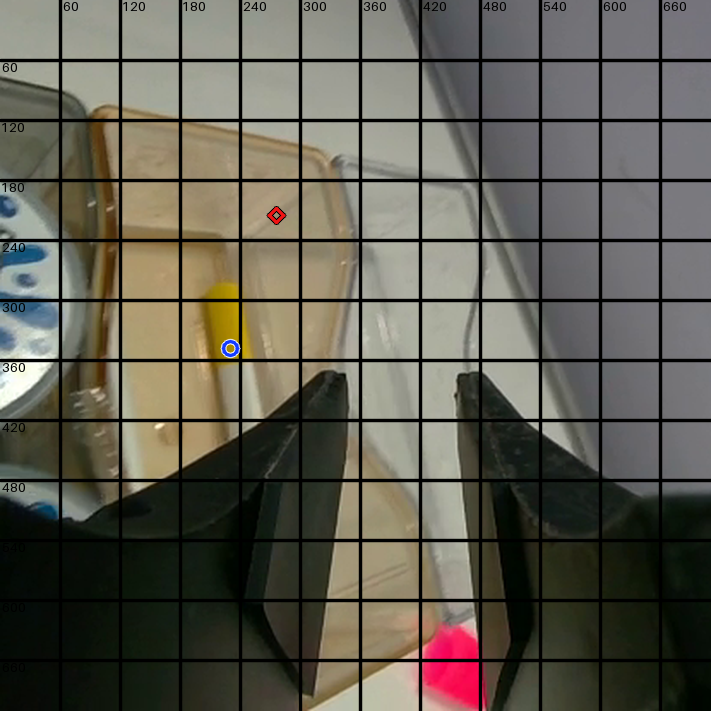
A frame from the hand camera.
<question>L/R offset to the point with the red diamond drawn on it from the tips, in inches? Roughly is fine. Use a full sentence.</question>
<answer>The lateral move that lines the hand up with the point with the red diamond drawn on it is 2 in to the left.</answer>
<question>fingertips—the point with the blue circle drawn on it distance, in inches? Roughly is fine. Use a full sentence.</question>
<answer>The distance separating the point with the blue circle drawn on it from the fingertips is 4 in.</answer>
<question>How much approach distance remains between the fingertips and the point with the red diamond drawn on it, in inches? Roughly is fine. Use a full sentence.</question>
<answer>The approach-axis offset between the TCP and the point with the red diamond drawn on it is 4 in.</answer>
